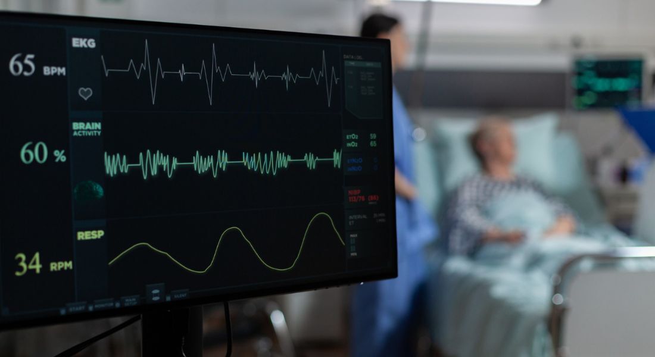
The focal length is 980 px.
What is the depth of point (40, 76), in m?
2.32
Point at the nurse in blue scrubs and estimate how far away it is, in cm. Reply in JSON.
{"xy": [413, 228], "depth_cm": 423.2}
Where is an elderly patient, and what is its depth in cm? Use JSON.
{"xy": [492, 188], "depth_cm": 486.6}
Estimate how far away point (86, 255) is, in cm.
234.4
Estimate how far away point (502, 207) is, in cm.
471.8
